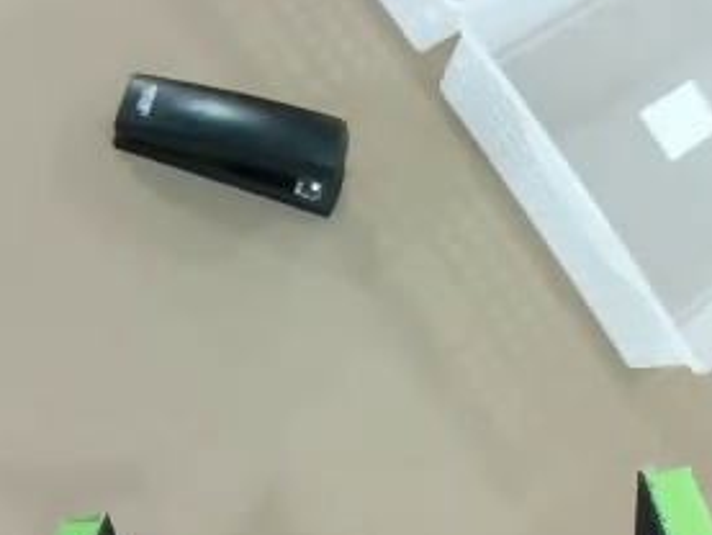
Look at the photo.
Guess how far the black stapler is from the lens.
17.4 in.
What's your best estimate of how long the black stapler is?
It's about 4.5 in long.
